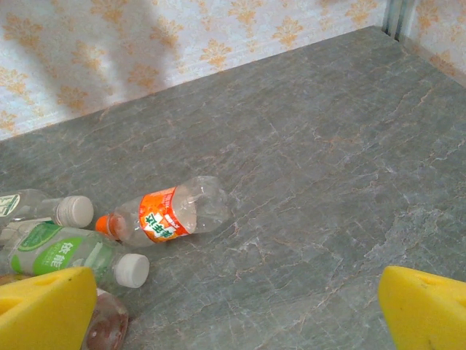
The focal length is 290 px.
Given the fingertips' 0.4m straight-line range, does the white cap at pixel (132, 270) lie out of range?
No.

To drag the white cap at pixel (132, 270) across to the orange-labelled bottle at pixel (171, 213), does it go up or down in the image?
Up.

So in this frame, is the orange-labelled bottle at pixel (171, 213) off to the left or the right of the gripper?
Left.

